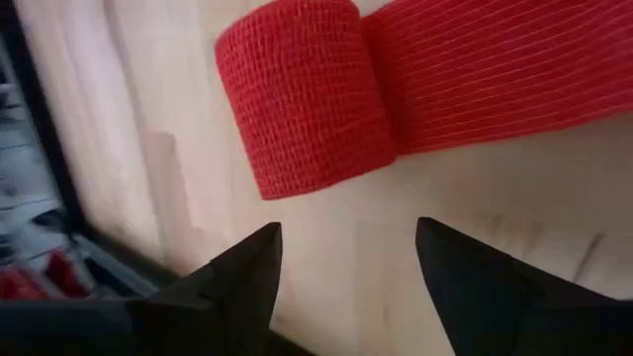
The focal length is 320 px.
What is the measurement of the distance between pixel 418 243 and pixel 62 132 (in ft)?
1.275

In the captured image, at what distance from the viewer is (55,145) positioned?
0.343 meters

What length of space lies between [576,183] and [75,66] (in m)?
0.340

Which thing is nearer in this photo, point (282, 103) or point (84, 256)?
point (282, 103)

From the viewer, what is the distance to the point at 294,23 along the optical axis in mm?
82

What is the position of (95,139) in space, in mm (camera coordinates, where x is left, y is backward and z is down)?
(203, -288, -38)

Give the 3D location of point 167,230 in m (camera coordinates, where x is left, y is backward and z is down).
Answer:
(0.123, -0.259, 0.040)

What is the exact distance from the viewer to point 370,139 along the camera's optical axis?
3.67 inches

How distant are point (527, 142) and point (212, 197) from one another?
6.73 inches

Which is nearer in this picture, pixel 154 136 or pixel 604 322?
pixel 604 322

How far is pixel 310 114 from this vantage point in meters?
0.086

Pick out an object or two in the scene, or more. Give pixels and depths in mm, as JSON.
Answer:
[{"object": "roll", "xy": [308, 94], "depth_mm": 85}]

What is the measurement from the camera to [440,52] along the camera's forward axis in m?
0.097

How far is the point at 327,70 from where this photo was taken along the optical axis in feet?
0.280

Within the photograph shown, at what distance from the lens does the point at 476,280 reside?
73 mm

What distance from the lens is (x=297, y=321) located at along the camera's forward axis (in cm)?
19.2

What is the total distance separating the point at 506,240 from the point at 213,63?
0.152 m

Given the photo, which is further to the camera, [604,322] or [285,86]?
[285,86]
